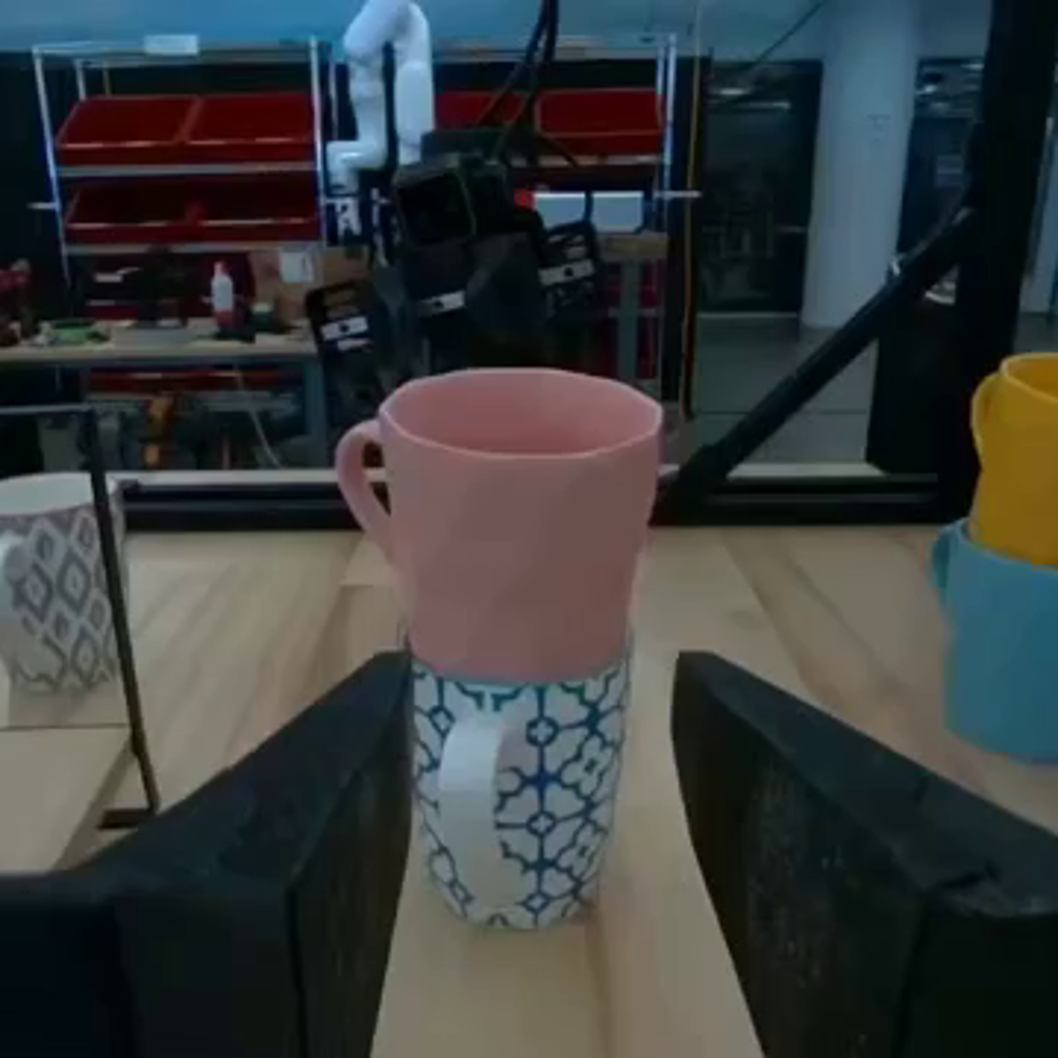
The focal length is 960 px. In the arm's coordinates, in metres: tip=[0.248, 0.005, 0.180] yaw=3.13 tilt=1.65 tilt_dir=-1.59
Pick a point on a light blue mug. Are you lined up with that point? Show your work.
Light blue mug: pixel (1044, 636)
Where the gripper would land if lowered straight down: below the image
Gap right in the image ≈ 0.240 m
Gap up in the image ≈ 0.288 m
Image right, in the arm's axes = (cos(yaw), sin(yaw)) = (cos(3.13), sin(3.13)) = (-1.000, 0.012)
Image up, in the arm's axes = (-sin(yaw), cos(yaw)) = (-0.012, -1.000)
Move = gap right × image right + gap up × image up = 0.240 × (-1.000, 0.012) + 0.288 × (-0.012, -1.000) = (-0.243, -0.285) m
Target = tip + move = (0.248, 0.005) + (-0.243, -0.285) = (0.005, -0.280) m
Distance to move = √((-0.243)² + (-0.285)²) = 0.375 m
Lined up (within 0.02 m)? 0.375 ≥ 0.02, so no
